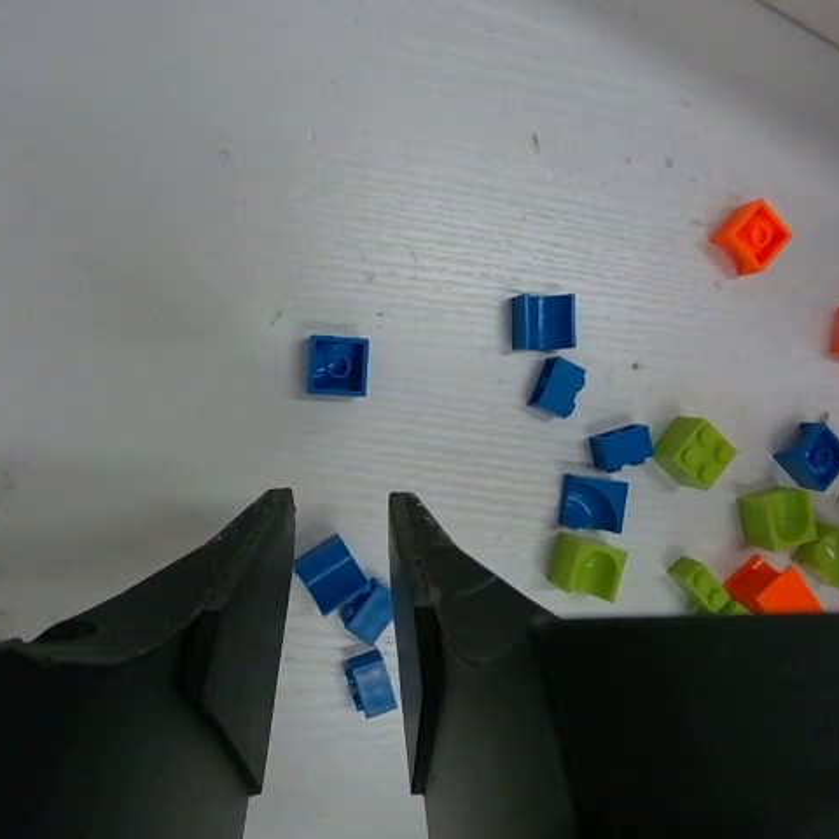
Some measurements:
From the camera's viewpoint, should the green brick near (x=693, y=453) be moved left or right to close the sideways gap to the blue brick near (x=540, y=315)?
a. left
b. right
-> a
With x counting up from the image's left edge, would assigning the blue brick near (x=540, y=315)'s x to the blue lego near (x=817, y=458) by mistake give an x that is too large or too small?
a. too small
b. too large
-> a
If the goal is to get the blue lego near (x=817, y=458) nearer the photo's vertical midline, should I tap its right or left side?
a. right
b. left
-> a
If the picture were flipped upside down, would the blue brick near (x=540, y=315) be below the green brick near (x=693, y=453)?
a. yes
b. no
-> a
Trimming the picture strip by strip from its bottom, does the green brick near (x=693, y=453) survive longer than the blue brick near (x=540, y=315)?
a. yes
b. no
-> b
